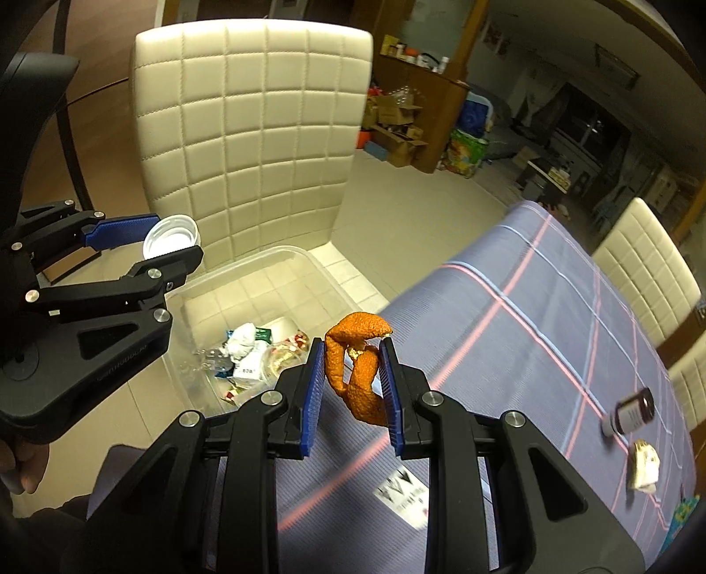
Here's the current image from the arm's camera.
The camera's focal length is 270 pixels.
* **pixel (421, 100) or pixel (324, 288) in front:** Pixel (324, 288)
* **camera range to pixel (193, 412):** 6.4 cm
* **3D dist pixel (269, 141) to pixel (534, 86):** 611.3 cm
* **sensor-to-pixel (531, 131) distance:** 403.6 cm
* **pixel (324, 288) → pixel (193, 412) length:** 35.6 cm
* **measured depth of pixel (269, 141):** 37.9 cm
